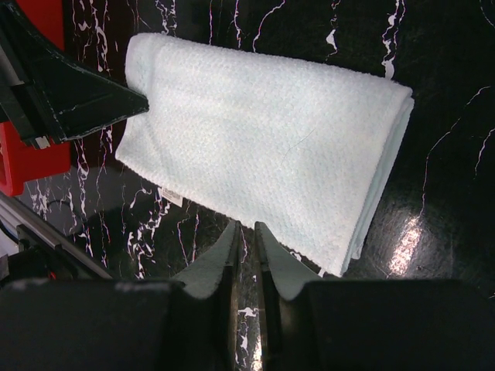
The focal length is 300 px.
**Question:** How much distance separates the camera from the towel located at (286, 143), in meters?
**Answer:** In camera coordinates, the towel located at (286, 143) has a depth of 0.207 m.

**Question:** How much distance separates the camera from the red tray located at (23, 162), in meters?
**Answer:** In camera coordinates, the red tray located at (23, 162) has a depth of 0.347 m.

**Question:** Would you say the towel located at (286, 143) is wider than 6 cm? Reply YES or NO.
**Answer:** YES

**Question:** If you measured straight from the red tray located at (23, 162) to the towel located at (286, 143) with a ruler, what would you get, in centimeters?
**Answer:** From the red tray located at (23, 162) to the towel located at (286, 143) it is 31.9 cm.

